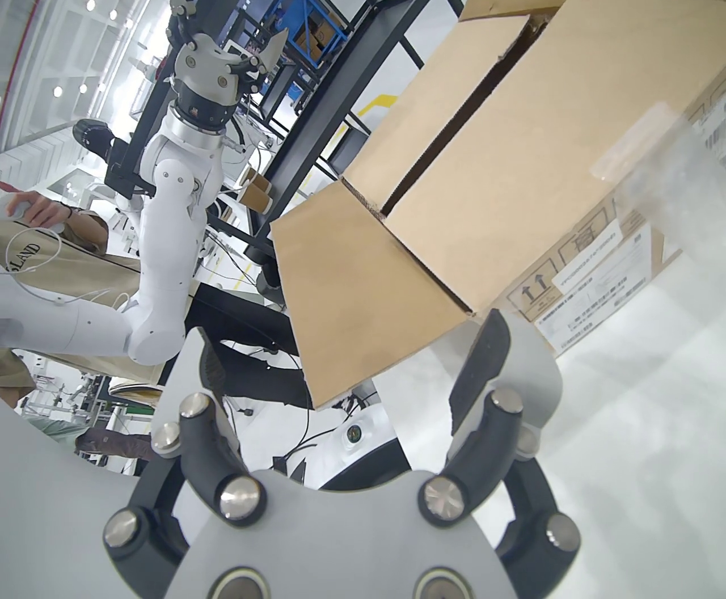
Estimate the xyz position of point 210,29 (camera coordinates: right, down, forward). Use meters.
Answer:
(-0.322, -0.583, 0.547)

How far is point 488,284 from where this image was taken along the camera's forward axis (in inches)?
6.38

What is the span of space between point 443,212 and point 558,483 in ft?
0.830

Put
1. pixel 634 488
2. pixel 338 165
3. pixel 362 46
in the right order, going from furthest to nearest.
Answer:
pixel 338 165, pixel 362 46, pixel 634 488

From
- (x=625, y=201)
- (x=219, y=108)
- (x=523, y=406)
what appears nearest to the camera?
(x=523, y=406)

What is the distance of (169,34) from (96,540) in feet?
1.712

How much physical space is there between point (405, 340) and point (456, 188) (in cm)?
12.1

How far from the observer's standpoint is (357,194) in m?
0.324

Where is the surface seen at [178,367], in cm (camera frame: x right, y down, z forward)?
(-6.1, 2.4, 9.2)

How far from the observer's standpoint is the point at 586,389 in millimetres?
240

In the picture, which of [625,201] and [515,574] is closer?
[515,574]

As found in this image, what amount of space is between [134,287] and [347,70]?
0.844 metres

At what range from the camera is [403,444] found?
1.127 ft

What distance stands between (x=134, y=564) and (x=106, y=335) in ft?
1.749

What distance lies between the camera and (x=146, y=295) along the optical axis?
1.511ft

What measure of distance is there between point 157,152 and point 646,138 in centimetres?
51.3

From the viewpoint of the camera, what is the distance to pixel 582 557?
0.200m

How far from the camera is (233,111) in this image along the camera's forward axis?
0.352 meters

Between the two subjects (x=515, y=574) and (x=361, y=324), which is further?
(x=361, y=324)

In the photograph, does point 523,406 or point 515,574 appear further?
point 523,406

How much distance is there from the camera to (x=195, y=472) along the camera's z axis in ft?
0.200

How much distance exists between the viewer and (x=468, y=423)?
0.238 feet

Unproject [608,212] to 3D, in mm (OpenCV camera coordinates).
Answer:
(138, -47, 144)
